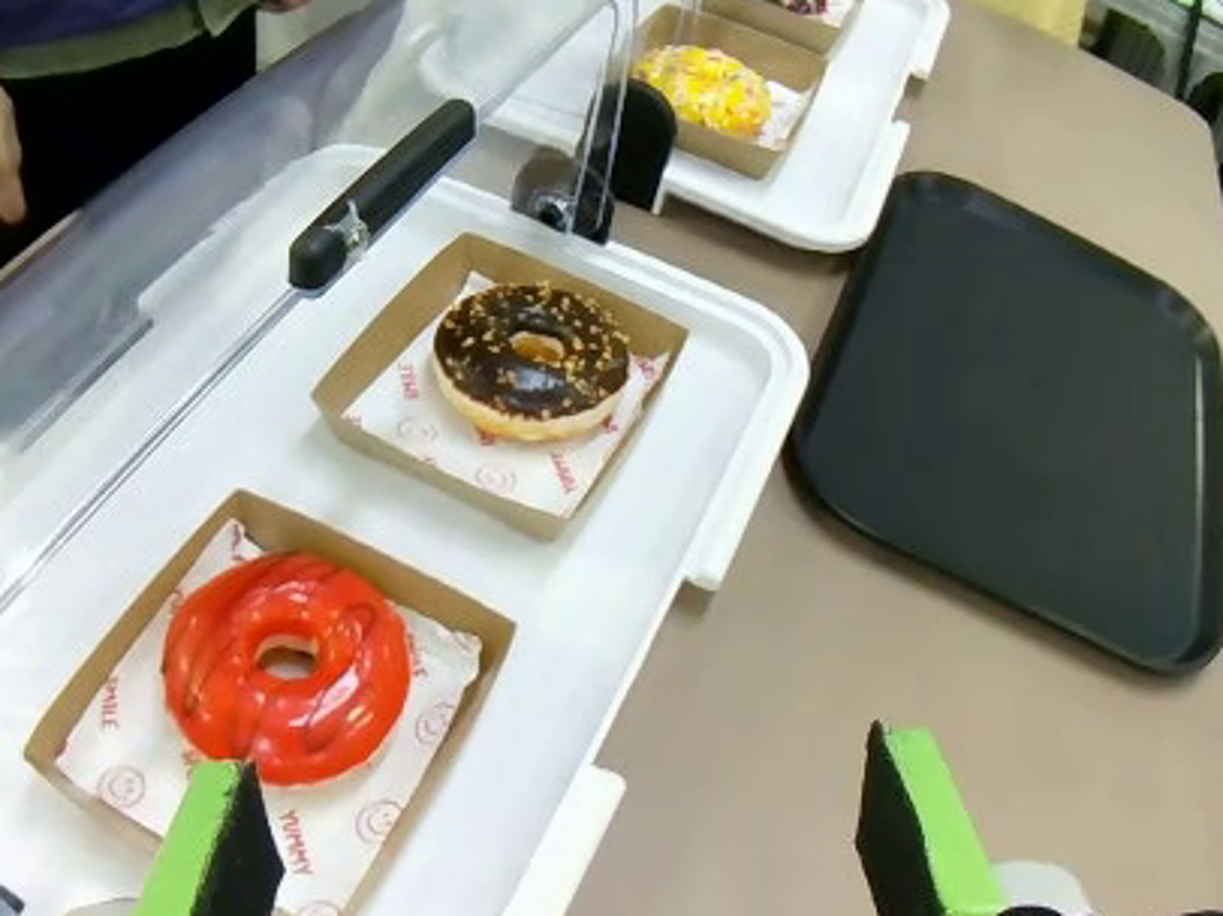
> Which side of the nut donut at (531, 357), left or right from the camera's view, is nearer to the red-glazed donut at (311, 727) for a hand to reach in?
left
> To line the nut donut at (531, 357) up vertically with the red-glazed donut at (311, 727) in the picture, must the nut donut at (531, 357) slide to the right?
no
